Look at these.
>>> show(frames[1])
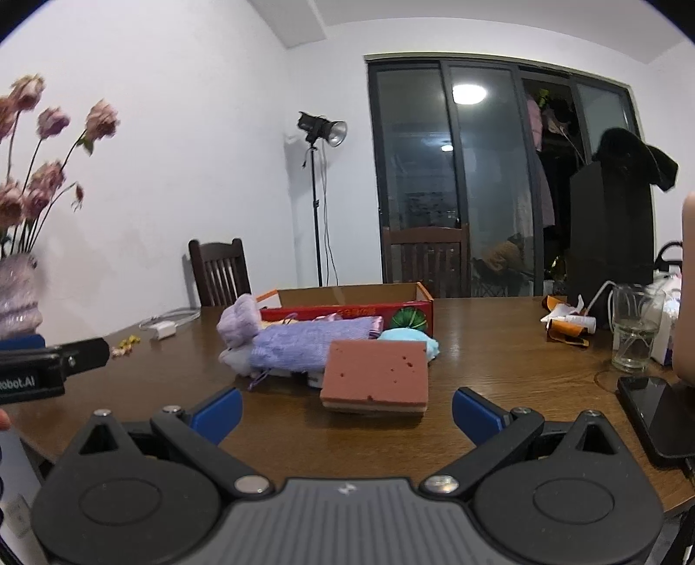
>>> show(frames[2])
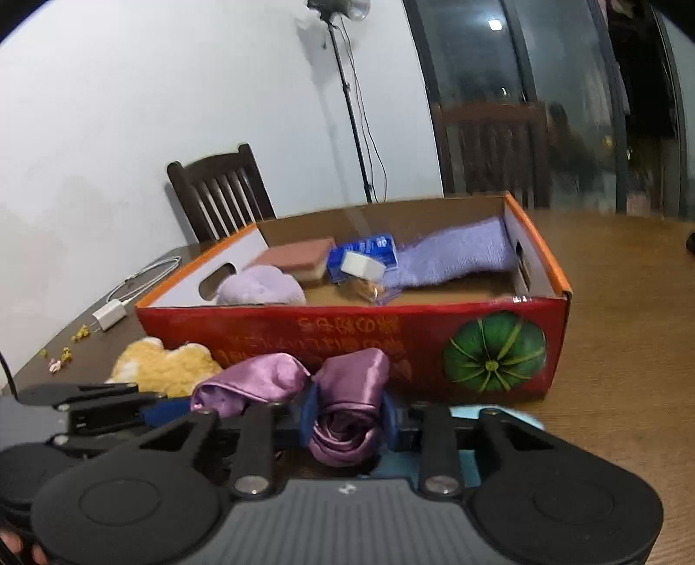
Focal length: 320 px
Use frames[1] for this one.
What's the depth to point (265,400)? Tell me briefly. From the lens, point (265,400) is about 34.7 cm away.
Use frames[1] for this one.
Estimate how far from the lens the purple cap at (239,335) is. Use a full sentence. The purple cap at (239,335) is at a depth of 38.6 cm.
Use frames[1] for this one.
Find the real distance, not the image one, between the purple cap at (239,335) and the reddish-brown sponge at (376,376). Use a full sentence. The direct distance between the purple cap at (239,335) and the reddish-brown sponge at (376,376) works out to 18.7 cm.
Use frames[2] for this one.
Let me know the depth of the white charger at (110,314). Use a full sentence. From the lens, the white charger at (110,314) is about 41.1 cm away.
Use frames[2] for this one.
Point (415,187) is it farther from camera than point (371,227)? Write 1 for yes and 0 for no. 1
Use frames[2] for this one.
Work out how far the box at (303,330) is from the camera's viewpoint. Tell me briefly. The depth of the box at (303,330) is 18.2 cm.
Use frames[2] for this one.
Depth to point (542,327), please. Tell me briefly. Looking through the camera, point (542,327) is about 13.8 cm away.
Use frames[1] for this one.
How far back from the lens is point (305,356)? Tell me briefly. Point (305,356) lies at roughly 35.6 cm from the camera.
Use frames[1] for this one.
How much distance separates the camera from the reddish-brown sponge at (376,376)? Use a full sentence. The reddish-brown sponge at (376,376) has a depth from the camera of 29.7 cm.
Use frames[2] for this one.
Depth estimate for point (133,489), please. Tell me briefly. The distance from the camera to point (133,489) is 4.5 cm.
